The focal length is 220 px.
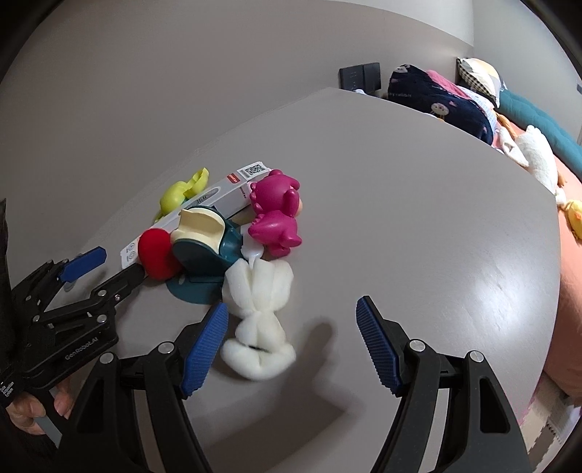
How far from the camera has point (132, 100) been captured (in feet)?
0.63

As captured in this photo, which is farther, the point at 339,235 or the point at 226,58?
the point at 226,58

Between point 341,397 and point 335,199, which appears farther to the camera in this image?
point 335,199

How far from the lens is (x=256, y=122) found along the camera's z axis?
0.33m

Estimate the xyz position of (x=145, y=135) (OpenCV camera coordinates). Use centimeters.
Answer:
(-20.8, -15.5, 23.7)

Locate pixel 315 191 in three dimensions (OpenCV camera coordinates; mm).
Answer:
(22, -51, 207)

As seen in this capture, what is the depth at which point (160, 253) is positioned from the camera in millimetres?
149

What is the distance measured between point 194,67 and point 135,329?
33.5 cm

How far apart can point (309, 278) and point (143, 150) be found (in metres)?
0.29

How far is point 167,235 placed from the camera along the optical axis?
0.15m

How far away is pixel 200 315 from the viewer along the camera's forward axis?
153 mm

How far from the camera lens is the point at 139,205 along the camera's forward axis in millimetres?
255

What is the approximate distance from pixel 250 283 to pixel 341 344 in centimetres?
6.8

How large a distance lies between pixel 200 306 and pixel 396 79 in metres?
0.65

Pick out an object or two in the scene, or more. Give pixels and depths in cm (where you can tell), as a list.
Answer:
- white plush [258, 309]: 12.5 cm
- orange cover [564, 291]

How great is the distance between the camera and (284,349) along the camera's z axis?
0.391 feet

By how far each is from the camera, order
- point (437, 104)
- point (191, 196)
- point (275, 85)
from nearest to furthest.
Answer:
point (191, 196), point (275, 85), point (437, 104)

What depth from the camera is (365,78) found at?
1.427 ft
